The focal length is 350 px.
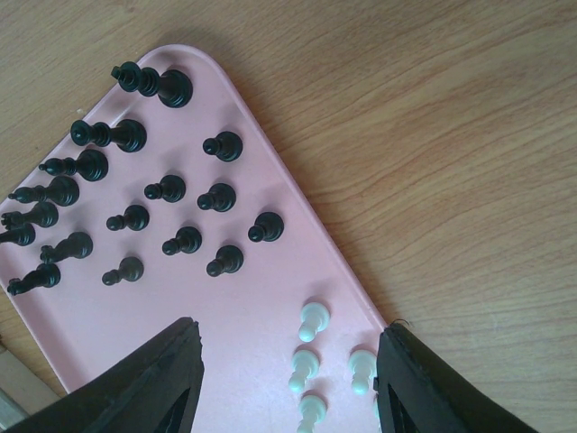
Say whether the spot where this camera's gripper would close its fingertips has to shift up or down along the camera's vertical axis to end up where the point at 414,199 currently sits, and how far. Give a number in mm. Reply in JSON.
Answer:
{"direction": "up", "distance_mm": 42}

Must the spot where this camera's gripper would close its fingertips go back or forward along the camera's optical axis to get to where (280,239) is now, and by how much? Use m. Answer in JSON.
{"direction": "forward", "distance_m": 0.094}

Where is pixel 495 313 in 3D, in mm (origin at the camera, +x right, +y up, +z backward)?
(98, -46, -166)

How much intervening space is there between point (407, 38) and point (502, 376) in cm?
16.6

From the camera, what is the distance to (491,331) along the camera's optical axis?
0.168m

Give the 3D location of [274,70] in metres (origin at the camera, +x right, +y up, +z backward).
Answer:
(-0.007, 0.073, -0.177)

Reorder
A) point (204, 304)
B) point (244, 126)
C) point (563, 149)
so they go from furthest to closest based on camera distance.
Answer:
point (204, 304)
point (244, 126)
point (563, 149)

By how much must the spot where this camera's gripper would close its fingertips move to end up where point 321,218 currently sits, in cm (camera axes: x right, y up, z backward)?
(1.6, 3.2, -8.8)

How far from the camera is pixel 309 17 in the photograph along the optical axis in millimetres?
168

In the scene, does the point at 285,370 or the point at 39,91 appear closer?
the point at 285,370

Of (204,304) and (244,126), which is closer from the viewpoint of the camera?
(244,126)

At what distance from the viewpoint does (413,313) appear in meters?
0.178

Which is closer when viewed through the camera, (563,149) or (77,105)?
(563,149)

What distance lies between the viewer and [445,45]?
0.153 meters

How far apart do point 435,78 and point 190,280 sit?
0.168 meters

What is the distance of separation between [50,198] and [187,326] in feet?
0.611

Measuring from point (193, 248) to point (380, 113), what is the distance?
12.3 centimetres

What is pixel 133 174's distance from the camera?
210mm

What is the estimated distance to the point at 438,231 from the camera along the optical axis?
16.8 cm

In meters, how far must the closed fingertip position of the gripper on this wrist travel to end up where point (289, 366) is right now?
0.118

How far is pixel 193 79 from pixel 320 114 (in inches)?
2.79

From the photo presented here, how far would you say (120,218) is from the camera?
0.198 meters

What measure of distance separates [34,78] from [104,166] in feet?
0.256

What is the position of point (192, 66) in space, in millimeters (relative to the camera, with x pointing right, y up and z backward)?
(-50, 78, -184)

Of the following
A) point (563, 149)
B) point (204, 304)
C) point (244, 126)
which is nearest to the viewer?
point (563, 149)

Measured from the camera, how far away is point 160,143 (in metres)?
0.200

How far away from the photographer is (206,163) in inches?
7.64
